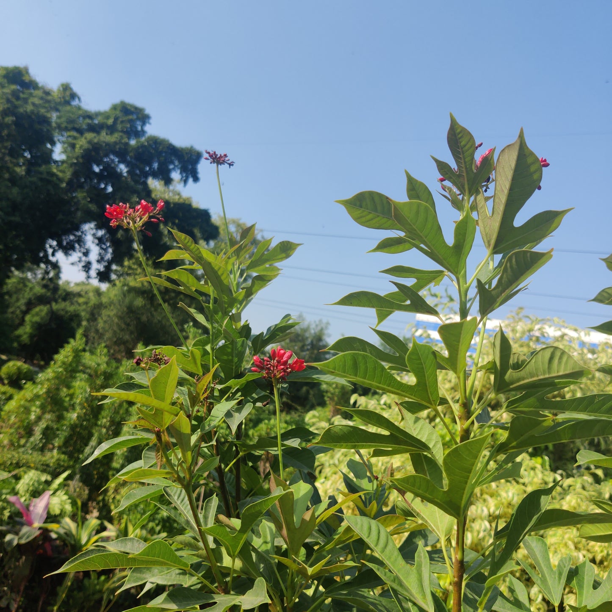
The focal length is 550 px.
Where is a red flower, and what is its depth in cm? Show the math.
Position in the image: (134, 214)
Edge pixels: (106, 216), (160, 214)
Span in pixels = sqrt((160 - 106)^2 + (216 - 214)^2) = 54 px
Real span ≈ 7.5 cm
Depth = focal length * real span / span in pixels = 550 * 7.5 / 54 = 76.4 cm
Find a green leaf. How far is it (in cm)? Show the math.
Position in the image: (119, 560)
Edge pixels: (48, 574), (188, 563)
Span in pixels = sqrt((188 - 48)^2 + (574 - 563)^2) = 140 px
Real span ≈ 12.9 cm
Depth = focal length * real span / span in pixels = 550 * 12.9 / 140 = 50.7 cm
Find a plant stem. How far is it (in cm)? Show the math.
Position in the image: (155, 287)
Edge pixels: (131, 231), (185, 347)
Span in pixels = sqrt((185 - 131)^2 + (347 - 231)^2) = 128 px
Real span ≈ 16.7 cm
Depth = focal length * real span / span in pixels = 550 * 16.7 / 128 = 71.8 cm
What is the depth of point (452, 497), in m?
0.461
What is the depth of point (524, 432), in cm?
46.8
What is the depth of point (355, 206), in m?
0.549
